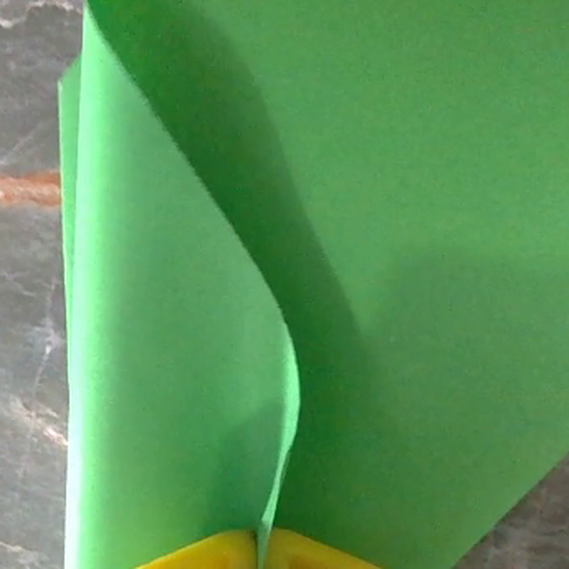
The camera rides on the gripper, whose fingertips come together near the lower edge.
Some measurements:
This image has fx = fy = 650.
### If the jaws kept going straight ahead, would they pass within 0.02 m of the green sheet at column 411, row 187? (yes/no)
no

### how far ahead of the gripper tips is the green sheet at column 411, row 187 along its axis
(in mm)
22 mm

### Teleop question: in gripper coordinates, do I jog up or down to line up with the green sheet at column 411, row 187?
up

